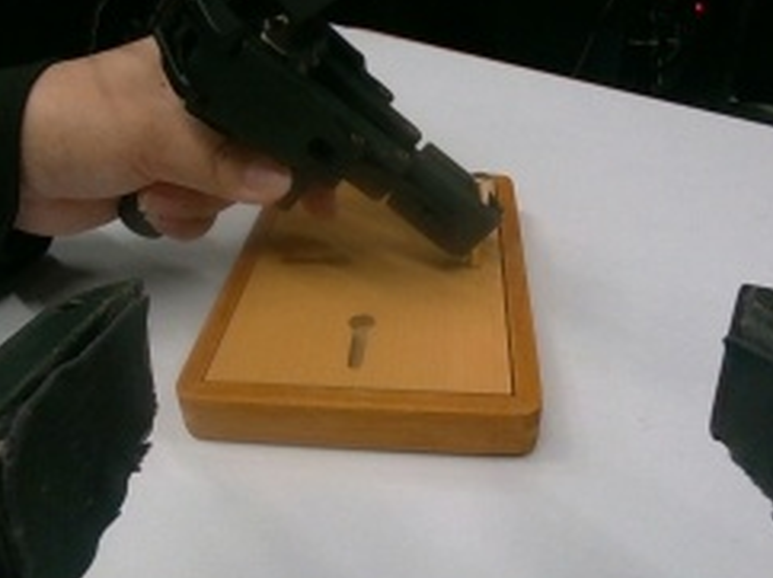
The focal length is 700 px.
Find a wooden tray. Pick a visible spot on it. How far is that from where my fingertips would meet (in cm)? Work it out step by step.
Where the fingertips would meet: at (417, 327), depth ≈ 11.2 cm
Wooden tray: at (365, 349), depth ≈ 24.6 cm
Ahead = object depth - fingertip depth = 24.6 - 11.2 = 13.4 cm
Right of the fingertips ≈ -0.8 cm
Down from the fingertips ≈ 1.6 cm
Total distance = sqrt(ahead^2 + right^2 + down^2) = sqrt(13.4^2 + (-0.8)^2 + 1.6^2) = 13.5 cm
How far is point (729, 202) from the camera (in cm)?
36.4
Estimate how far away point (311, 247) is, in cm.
30.6
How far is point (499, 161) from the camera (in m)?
0.419
